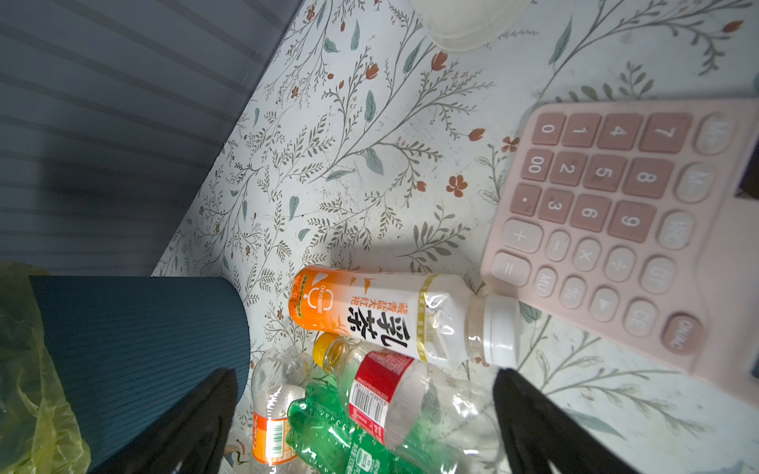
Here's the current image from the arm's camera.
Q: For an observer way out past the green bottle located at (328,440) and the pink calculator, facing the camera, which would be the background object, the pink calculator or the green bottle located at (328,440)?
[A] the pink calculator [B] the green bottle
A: [A]
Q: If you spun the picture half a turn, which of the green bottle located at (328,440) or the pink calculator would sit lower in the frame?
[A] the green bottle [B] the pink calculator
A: [B]
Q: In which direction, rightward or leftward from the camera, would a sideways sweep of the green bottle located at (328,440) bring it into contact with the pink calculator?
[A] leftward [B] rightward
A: [B]
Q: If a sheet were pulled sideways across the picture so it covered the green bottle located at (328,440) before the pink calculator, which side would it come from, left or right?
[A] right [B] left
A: [B]
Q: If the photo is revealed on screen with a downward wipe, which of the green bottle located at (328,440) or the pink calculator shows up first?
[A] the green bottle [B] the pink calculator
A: [B]
